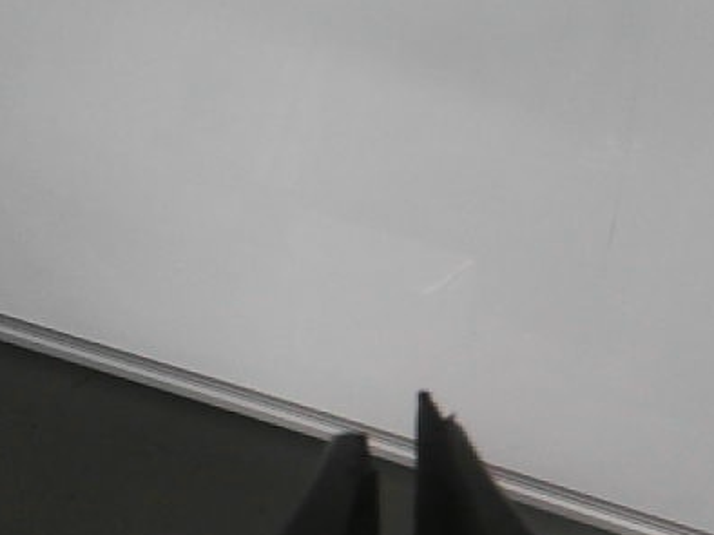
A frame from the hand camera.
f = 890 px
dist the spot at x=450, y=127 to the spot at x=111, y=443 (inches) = 37
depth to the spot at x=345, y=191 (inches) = 16
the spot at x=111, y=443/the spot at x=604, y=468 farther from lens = spot at x=111, y=443
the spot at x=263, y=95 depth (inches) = 16
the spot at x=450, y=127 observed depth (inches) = 15
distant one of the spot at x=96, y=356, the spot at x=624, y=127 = spot at x=96, y=356
